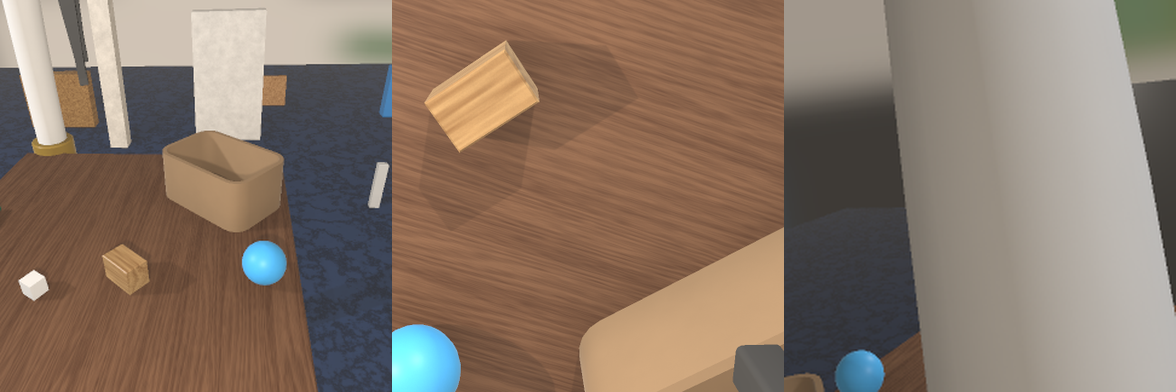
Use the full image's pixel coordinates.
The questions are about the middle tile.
gripper to the bin: go left or go right?
A) right
B) left

A

sideways and vertical correction to aim the gripper at the block in millimeters?

Right by 4 mm; up by 0 mm

How far in the gripper's pointing direction does the block lie beyond the fingertips?
A) 522 mm
B) 1146 mm
C) 109 mm
D) 238 mm

D

Tell me whether the jaws would still fall short of the bin once pushed 100 mm along their axis.
A) No
B) Yes

B

